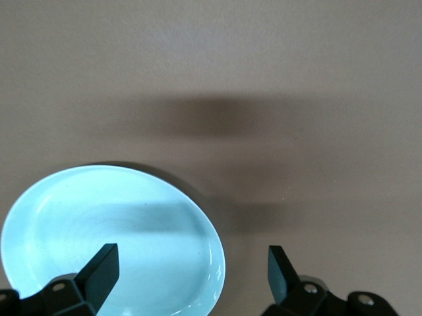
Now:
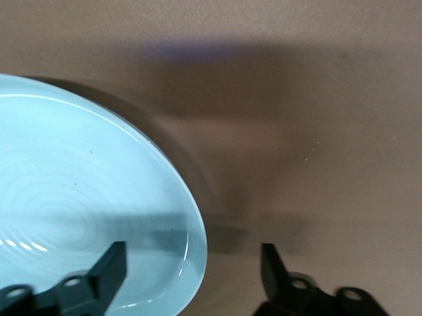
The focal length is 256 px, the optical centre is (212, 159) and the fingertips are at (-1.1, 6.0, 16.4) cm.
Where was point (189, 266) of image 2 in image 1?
[215, 272]
